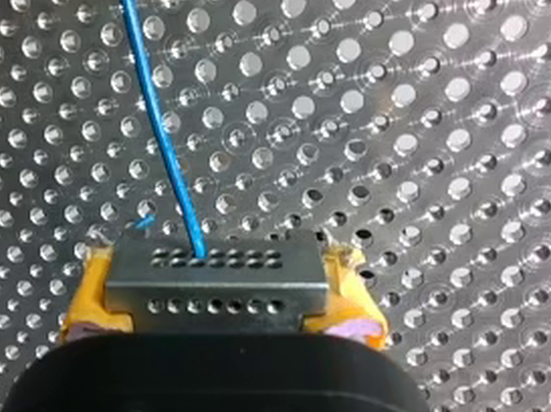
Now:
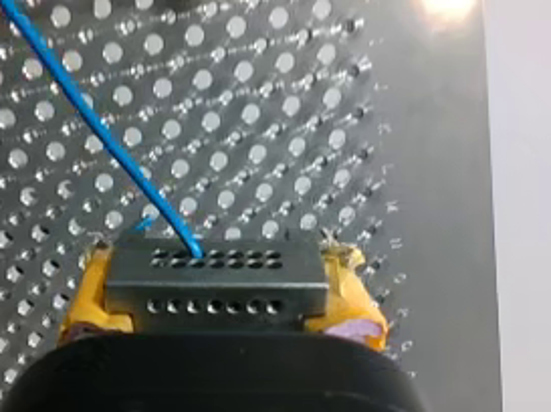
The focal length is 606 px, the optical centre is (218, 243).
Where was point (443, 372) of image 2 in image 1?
out of view
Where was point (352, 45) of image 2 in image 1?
out of view
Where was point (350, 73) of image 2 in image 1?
out of view
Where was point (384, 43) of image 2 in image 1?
out of view
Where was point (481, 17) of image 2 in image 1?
out of view
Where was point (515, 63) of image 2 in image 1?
out of view
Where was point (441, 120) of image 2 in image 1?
out of view
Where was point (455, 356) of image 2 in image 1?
out of view
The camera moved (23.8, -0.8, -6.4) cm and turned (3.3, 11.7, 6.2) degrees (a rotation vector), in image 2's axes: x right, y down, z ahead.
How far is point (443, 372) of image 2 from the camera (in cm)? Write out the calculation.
Match in image 1: out of view, so can't triangulate
Depth by eye ~ 37.0 cm
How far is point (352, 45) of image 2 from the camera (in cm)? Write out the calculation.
Match in image 1: out of view, so can't triangulate
Depth by eye ~ 31.1 cm
